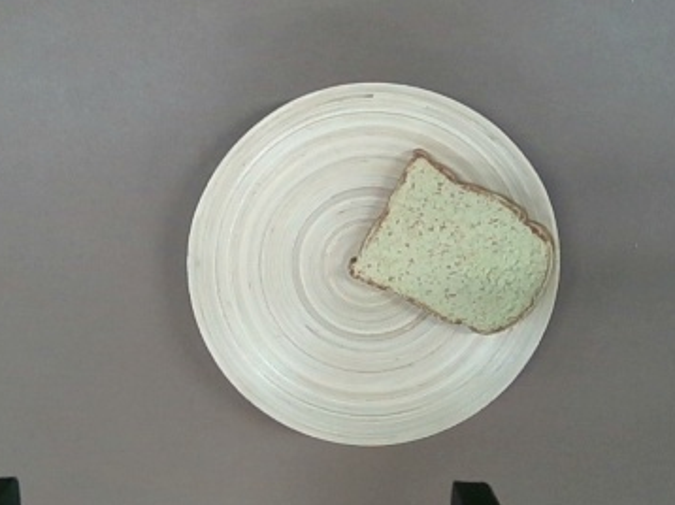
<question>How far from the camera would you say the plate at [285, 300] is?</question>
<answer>63.1 cm</answer>
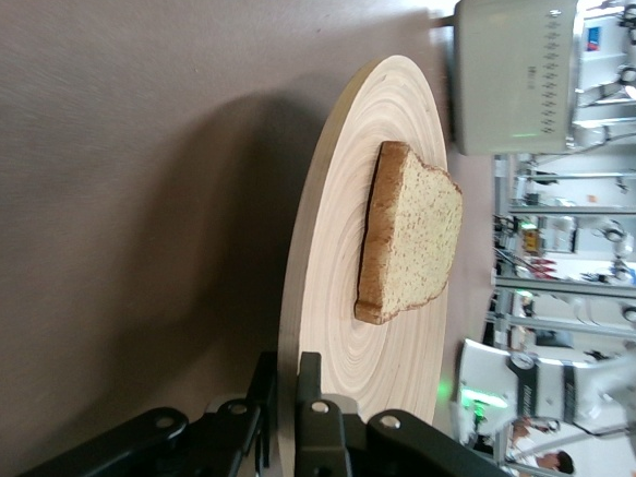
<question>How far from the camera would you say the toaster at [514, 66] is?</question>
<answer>61.8 cm</answer>
